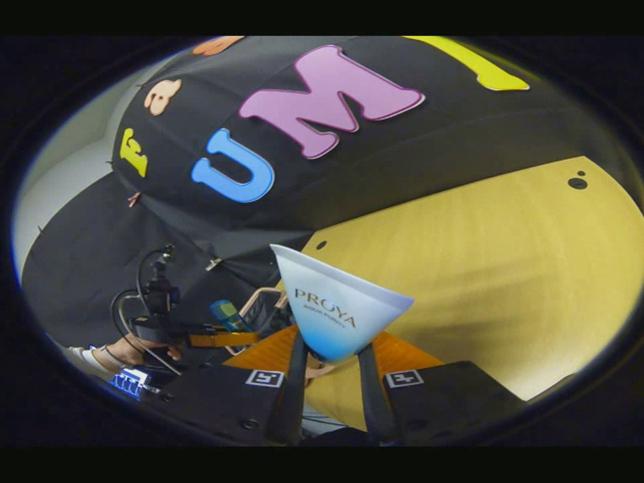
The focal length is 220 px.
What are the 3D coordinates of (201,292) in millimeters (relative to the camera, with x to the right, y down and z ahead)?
(-711, 331, 1075)

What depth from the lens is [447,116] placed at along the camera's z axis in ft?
1.243

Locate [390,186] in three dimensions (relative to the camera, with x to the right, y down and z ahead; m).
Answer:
(0.216, -0.202, 0.633)

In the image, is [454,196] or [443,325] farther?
[454,196]

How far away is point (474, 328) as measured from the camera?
213 mm

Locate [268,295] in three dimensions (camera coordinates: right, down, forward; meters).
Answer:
(-0.184, 0.209, 0.691)

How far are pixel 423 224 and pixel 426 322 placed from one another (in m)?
0.294

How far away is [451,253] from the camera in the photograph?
0.353 m

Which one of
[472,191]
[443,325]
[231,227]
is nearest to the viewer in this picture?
[443,325]

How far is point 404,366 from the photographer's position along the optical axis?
79mm

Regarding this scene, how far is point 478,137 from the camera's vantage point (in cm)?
38.4

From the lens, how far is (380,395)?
0.059m

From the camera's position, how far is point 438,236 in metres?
0.414

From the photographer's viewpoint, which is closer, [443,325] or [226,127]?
[443,325]

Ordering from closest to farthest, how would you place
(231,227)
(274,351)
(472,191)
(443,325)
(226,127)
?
(274,351)
(443,325)
(472,191)
(226,127)
(231,227)

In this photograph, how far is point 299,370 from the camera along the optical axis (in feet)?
0.265

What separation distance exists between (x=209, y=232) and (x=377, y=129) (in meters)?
0.834

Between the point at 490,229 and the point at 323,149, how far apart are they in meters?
0.514

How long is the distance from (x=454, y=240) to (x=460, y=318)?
0.193 m

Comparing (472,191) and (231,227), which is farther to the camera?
(231,227)

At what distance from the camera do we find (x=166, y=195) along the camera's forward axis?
747 mm

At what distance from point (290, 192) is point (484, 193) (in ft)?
2.068

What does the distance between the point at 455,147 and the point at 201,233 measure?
3.473 ft
